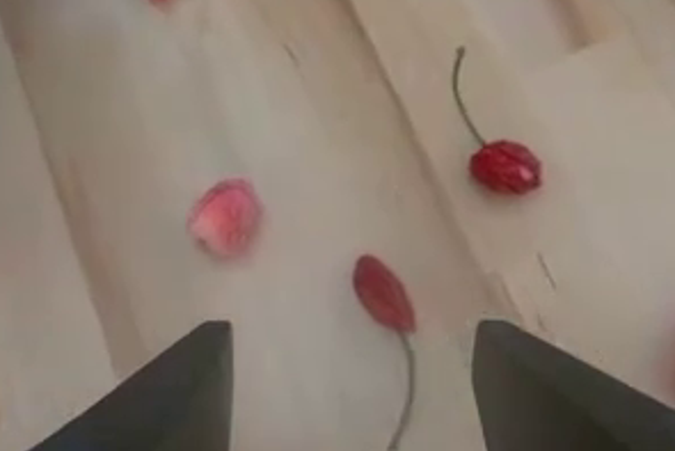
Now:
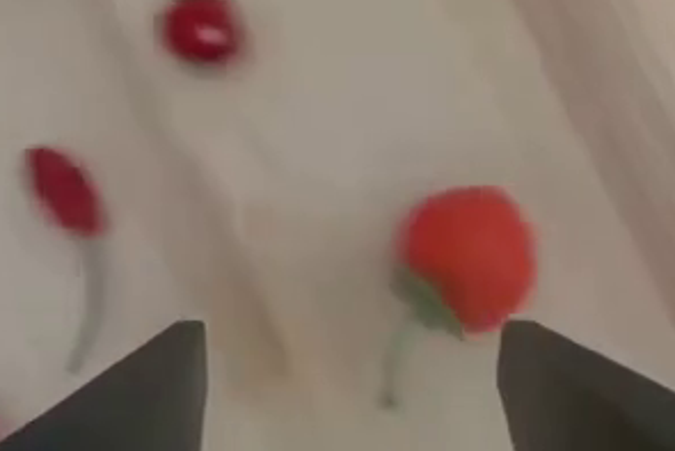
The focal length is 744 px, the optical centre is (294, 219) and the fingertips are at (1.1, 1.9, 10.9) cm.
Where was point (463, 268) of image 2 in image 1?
out of view
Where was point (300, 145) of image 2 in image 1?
[588, 269]
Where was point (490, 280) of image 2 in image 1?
out of view
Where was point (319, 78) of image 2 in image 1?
[603, 215]
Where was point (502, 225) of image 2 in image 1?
out of view
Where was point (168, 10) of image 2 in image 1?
[479, 153]
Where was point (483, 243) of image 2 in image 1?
out of view
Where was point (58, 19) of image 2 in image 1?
[381, 156]
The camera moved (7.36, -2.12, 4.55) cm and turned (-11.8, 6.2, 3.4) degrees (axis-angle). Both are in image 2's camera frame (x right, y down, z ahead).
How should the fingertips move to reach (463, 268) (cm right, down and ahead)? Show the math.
Same point in image 1: out of view, so can't triangulate
Depth: about 19.2 cm
Right of the camera = (x - centre x) * depth / focal length = (463 - 294) * 19.2 / 744 = 4.4 cm
Down from the camera = (y - centre y) * depth / focal length = (268 - 219) * 19.2 / 744 = 1.3 cm
From the fingertips = (right, down, depth) - fingertips = (4.4, 1.3, 19.2) - (1.1, 1.9, 10.9) = (3.3, -0.6, 8.3) cm
Between the fingers? no
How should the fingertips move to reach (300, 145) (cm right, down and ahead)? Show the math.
Same point in image 1: (588, 269)
Lens distortion: small
Without the rotation = (588, 269) rotated by (11.8, -6.2, -3.4) degrees = (498, 101)
Parallax in x = 498 - 300 = 198 px
Pixels from centre = 498 - 294 = 204 px
Depth = (focal length * move right - pixels from centre * move ahead) / parallax = (744 * 7.36 - 204 * 4.55) / 198 = (5475.84 - 928.2) / 198 = 4547.64 / 198 = 23.0 cm
Right of the camera = (x - centre x) * depth / focal length = (300 - 294) * 23.0 / 744 = 0.2 cm
Down from the camera = (y - centre y) * depth / focal length = (145 - 219) * 23.0 / 744 = -2.3 cm
From the fingertips = (right, down, depth) - fingertips = (0.2, -2.3, 23.0) - (1.1, 1.9, 10.9) = (-0.9, -4.2, 12.1) cm
Between the fingers? no
